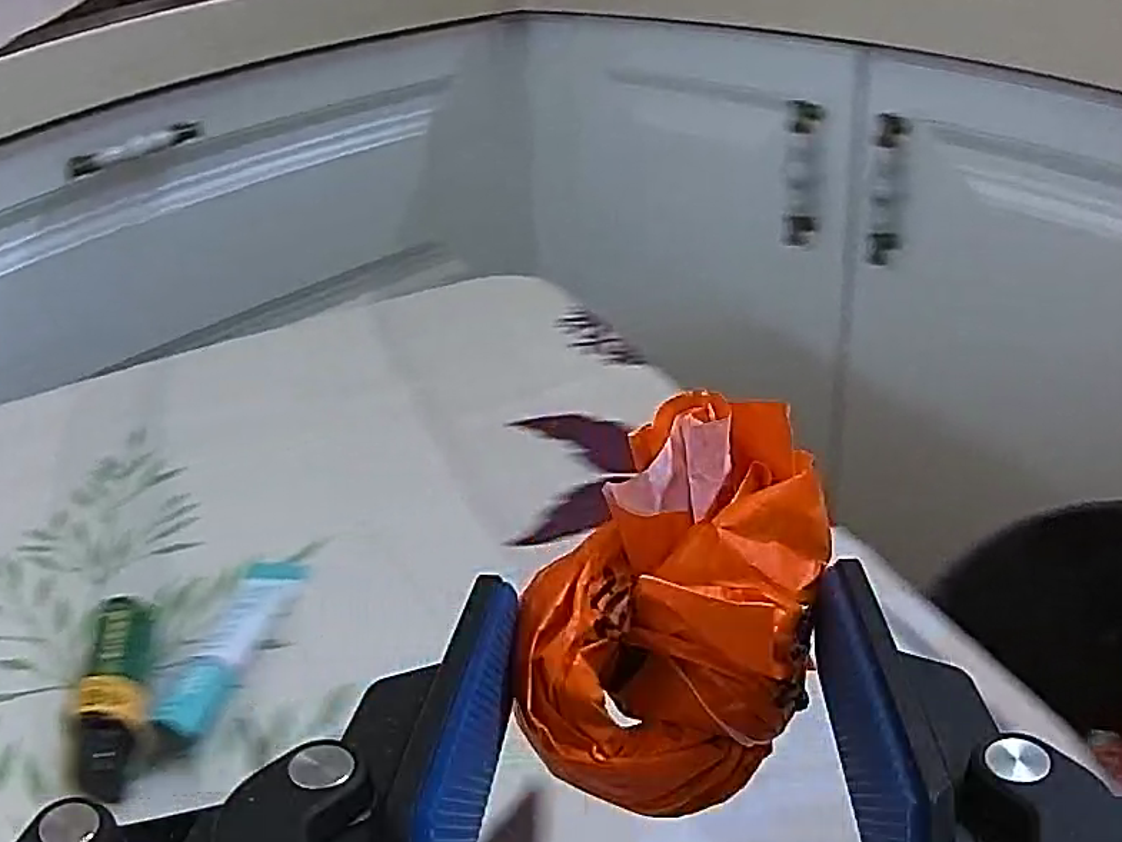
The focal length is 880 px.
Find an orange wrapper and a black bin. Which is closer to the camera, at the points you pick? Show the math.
Orange wrapper: at (672, 616), depth ≈ 10.5 cm
Black bin: at (1118, 609), depth ≈ 42.6 cm
Comparison: 10.5 < 42.6
Closer: orange wrapper
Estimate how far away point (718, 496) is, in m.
0.117
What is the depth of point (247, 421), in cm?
37.6
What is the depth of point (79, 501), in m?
0.320
